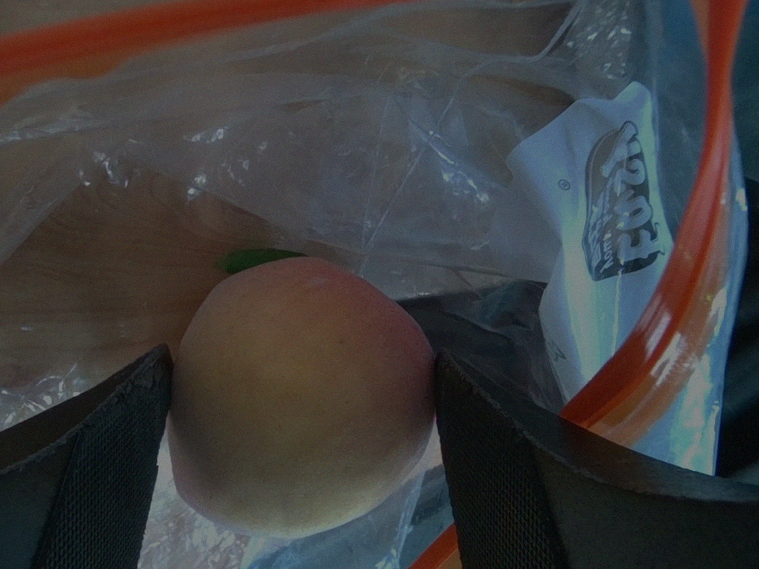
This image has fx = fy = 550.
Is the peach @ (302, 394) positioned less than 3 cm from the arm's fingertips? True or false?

True

